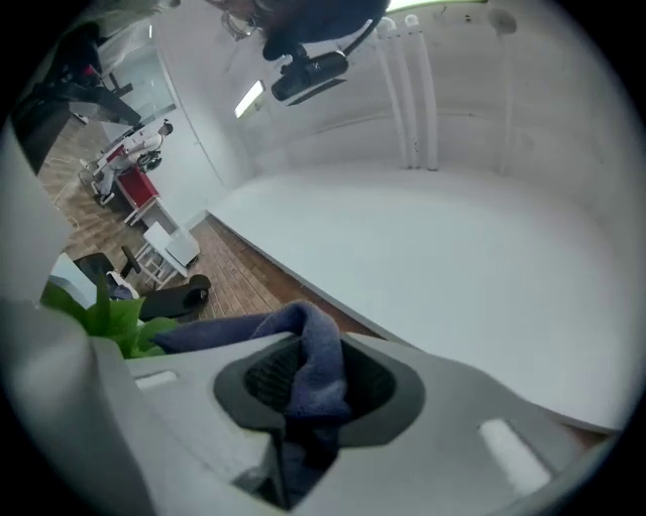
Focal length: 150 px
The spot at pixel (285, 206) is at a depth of 131 cm.
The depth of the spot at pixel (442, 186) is 83 cm.
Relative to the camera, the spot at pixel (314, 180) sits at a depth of 158 cm.
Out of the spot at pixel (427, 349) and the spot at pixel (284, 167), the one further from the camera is the spot at pixel (284, 167).
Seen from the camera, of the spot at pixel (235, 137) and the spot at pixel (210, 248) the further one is the spot at pixel (235, 137).
